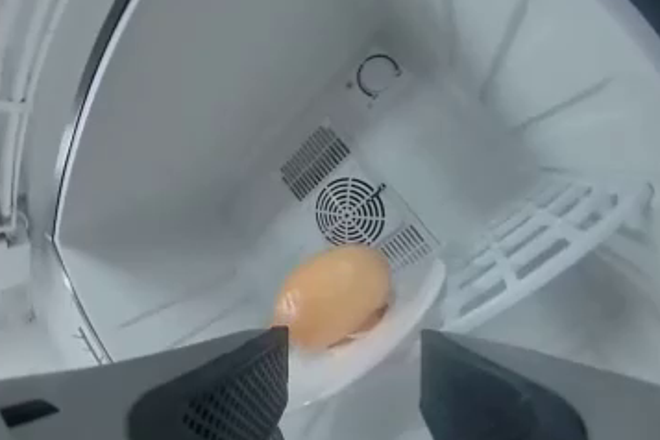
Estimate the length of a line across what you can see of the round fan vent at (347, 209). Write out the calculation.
Physical span ≈ 8.1 cm
Edge pixels: (315, 209), (385, 209)
Apparent span = 385 - 315 = 70 px
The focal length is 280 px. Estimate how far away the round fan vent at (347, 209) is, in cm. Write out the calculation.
Distance from the camera = focal length · physical span / apparent span = 280 · 8.1 / 70 = 32.4 cm
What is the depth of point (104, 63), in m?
0.13
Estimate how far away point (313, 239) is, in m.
0.33
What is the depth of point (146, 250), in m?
0.27
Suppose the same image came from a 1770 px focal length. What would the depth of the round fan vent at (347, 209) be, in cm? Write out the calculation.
Distance from the camera = focal length · physical span / apparent span = 1770 · 8.1 / 70 = 204.8 cm
